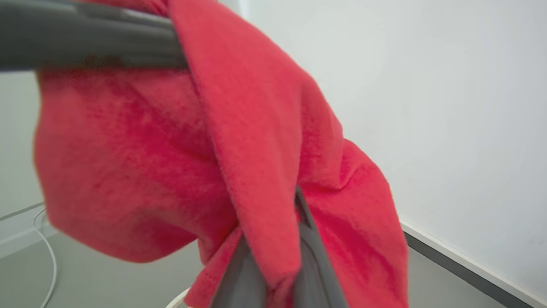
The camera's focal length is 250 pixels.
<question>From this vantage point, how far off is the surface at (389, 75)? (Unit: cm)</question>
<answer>approx. 58.3 centimeters</answer>
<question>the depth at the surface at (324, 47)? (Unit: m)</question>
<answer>approx. 0.709 meters</answer>
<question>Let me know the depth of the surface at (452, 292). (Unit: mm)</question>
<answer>approx. 455 millimeters</answer>
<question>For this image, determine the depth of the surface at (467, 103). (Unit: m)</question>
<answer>approx. 0.467 meters</answer>
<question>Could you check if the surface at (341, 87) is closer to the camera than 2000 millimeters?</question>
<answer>yes</answer>
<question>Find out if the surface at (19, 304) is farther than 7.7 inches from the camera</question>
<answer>yes</answer>
